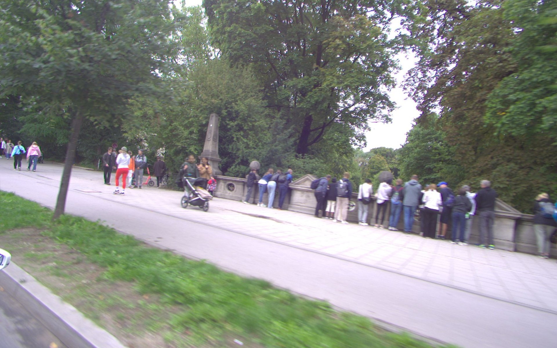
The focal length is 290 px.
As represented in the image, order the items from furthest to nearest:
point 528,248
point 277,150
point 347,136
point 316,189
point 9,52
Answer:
point 347,136 > point 277,150 > point 316,189 > point 528,248 > point 9,52

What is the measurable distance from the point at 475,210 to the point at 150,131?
14685 mm

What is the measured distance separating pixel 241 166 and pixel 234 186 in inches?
66.4

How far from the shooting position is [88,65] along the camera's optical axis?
4422mm

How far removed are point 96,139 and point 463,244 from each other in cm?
2721

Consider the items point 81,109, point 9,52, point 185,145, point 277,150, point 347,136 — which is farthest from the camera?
point 347,136

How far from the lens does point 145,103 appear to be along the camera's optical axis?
5289 mm

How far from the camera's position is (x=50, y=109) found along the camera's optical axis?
222 inches

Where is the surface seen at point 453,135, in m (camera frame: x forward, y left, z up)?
(15.76, -9.57, 2.47)

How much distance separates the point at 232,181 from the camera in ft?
45.7

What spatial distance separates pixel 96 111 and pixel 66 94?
0.51m

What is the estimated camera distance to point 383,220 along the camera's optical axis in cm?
979

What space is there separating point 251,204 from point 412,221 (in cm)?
661

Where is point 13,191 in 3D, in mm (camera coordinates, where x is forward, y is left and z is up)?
(8984, 8365, -302)

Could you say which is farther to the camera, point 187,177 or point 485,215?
point 187,177

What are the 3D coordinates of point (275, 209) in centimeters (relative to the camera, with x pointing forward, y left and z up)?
(1182, 18, -111)

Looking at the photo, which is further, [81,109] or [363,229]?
[363,229]

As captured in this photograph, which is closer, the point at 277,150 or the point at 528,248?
the point at 528,248

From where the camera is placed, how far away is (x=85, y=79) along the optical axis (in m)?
5.31

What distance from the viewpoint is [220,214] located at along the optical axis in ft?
28.6

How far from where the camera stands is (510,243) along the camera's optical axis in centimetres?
819

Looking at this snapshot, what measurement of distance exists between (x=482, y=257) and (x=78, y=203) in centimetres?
1055

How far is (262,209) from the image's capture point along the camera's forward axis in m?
11.6
